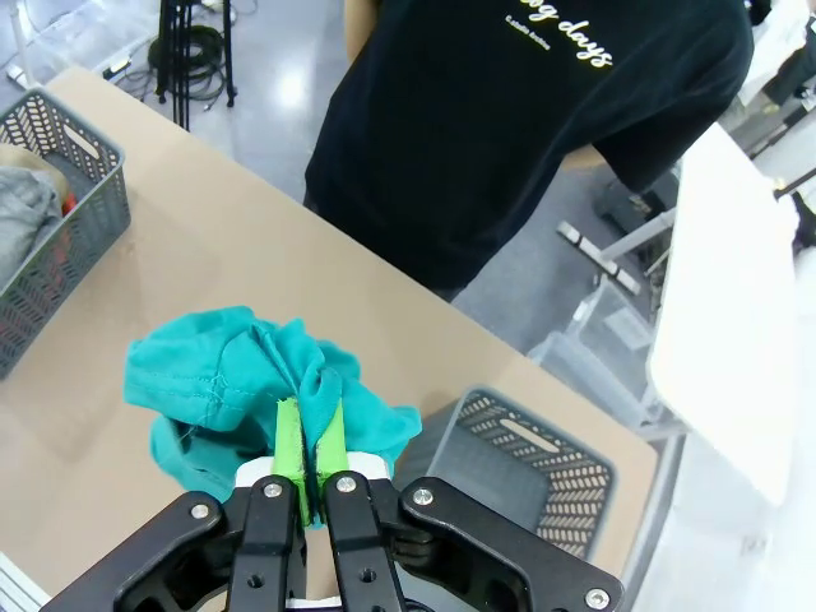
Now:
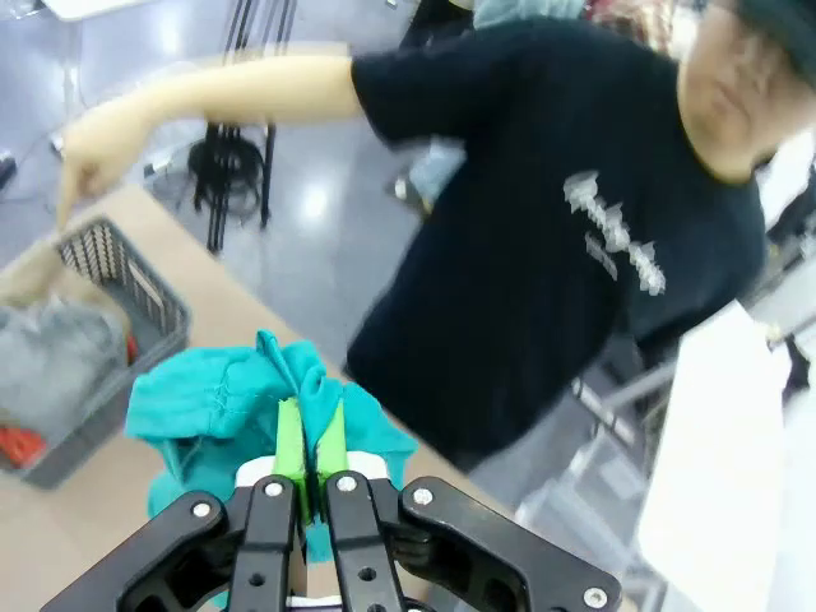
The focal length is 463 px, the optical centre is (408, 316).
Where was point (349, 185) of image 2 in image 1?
[318, 53]
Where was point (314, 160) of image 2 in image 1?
[278, 34]
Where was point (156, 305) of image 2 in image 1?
[92, 158]
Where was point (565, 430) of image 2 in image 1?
[566, 281]
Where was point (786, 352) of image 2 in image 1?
[792, 203]
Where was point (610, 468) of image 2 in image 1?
[617, 319]
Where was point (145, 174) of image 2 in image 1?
[105, 78]
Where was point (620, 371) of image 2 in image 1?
[622, 223]
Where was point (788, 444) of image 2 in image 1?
[799, 298]
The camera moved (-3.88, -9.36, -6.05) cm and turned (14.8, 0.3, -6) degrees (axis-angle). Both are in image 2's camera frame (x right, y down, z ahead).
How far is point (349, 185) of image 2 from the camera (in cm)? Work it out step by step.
Match in image 1: (318, 53)
Lens distortion: too large to triangulate
Estimated depth ~ 216.5 cm
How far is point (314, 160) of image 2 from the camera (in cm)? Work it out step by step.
Match in image 1: (278, 34)
Lens distortion: too large to triangulate
Estimated depth ~ 216.5 cm
